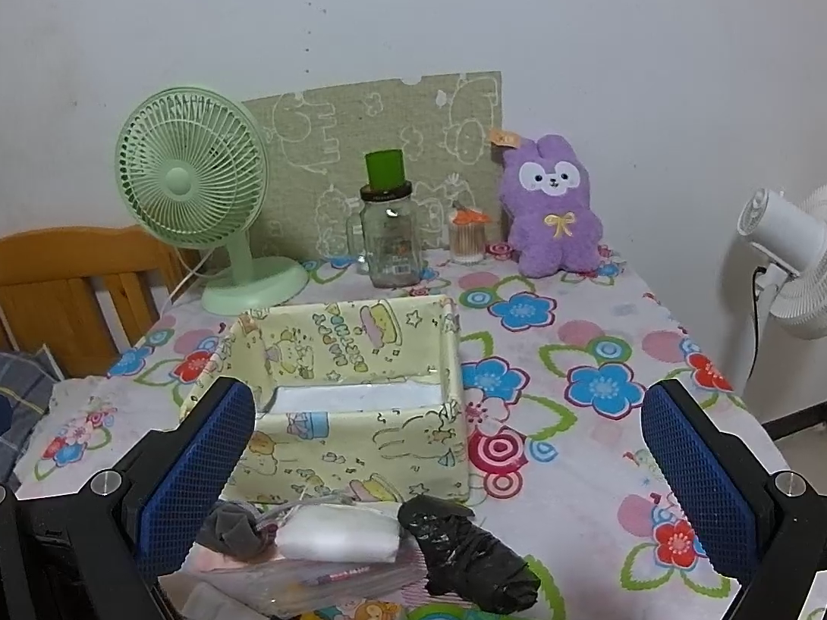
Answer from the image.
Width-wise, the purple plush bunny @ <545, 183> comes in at 12 cm.
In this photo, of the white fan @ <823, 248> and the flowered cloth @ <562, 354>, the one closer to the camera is the flowered cloth.
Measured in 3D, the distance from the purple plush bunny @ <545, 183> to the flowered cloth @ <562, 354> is 27 cm.
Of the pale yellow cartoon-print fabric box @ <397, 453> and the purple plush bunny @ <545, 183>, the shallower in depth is the pale yellow cartoon-print fabric box.
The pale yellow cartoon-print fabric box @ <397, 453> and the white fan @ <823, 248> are 73 cm apart.
